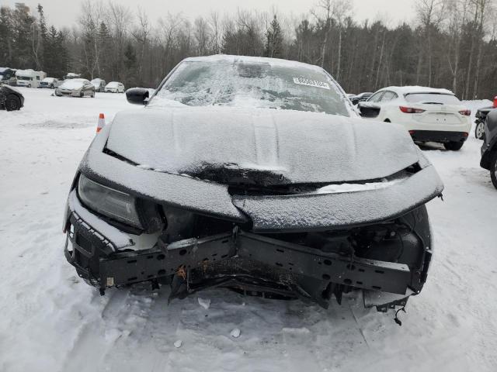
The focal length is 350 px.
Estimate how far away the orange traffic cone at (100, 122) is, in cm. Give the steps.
Endpoints: (102, 112), (98, 132)
Physical size ≈ 33.9 cm
Apparent size = sqrt((102 - 98)^2 + (132 - 112)^2) = 20 px
Distance = focal length * physical size / apparent size = 350 * 33.9 / 20 = 593.2 cm
